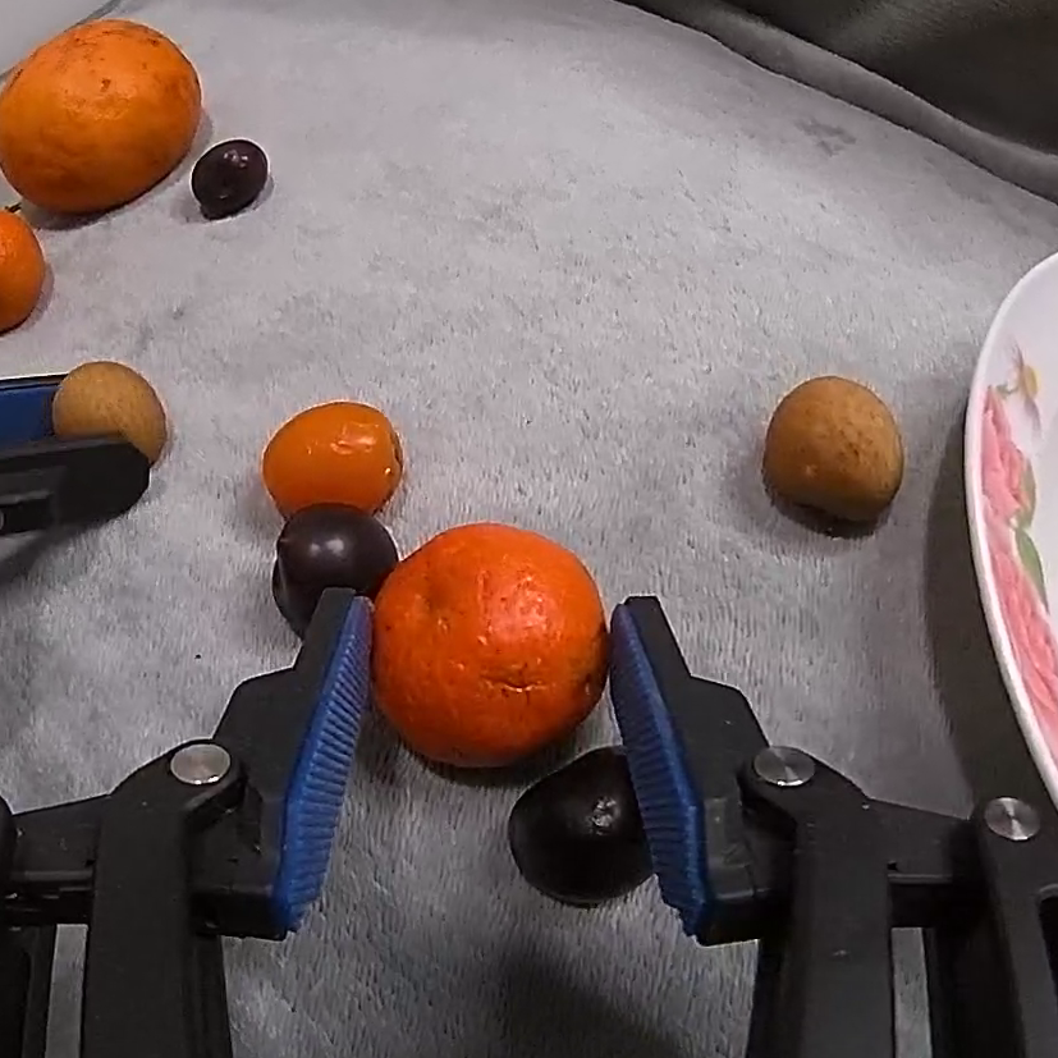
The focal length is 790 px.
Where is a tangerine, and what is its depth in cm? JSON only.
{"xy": [493, 645], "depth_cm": 11.0}
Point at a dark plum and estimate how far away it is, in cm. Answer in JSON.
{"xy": [578, 841], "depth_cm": 10.3}
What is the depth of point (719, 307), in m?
0.184
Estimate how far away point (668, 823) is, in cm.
7.8
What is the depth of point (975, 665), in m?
0.126
